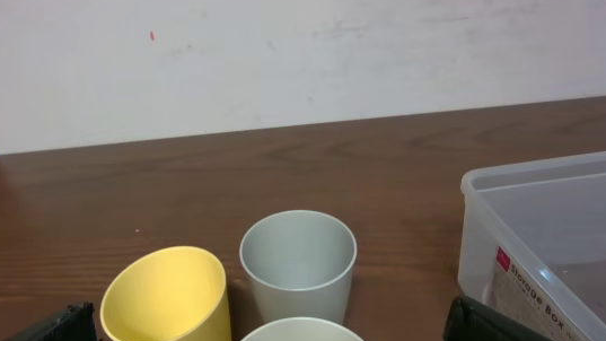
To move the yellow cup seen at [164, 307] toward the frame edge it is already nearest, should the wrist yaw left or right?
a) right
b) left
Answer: a
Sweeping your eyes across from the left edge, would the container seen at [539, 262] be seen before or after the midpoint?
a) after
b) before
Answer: a
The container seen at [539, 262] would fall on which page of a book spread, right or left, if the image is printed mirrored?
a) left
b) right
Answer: a
